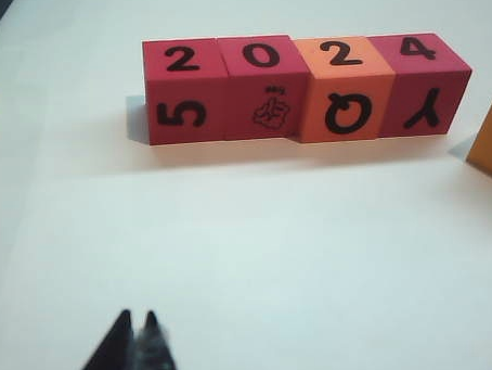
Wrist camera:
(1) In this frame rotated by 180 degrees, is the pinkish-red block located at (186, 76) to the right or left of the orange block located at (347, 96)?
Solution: right
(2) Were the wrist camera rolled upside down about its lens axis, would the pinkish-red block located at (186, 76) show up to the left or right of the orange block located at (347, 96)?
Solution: right
